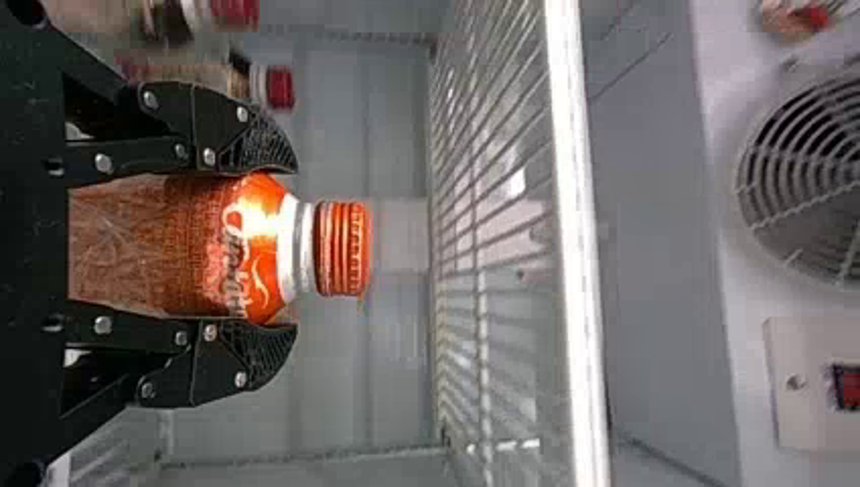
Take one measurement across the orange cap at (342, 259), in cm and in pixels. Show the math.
Physical size ≈ 3.3 cm
Edges: (342, 201), (342, 295)
Size in pixels = 295 − 201 = 94 px
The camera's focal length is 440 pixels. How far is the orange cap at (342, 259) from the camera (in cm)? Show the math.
Depth = focal length × physical size ÷ size in pixels = 440 × 3.3 ÷ 94 = 15.4 cm
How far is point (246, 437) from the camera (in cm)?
47.2
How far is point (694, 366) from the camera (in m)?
0.379
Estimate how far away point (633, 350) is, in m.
0.460
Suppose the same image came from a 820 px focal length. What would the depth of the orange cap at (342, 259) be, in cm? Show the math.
Depth = focal length × physical size ÷ size in pixels = 820 × 3.3 ÷ 94 = 28.8 cm
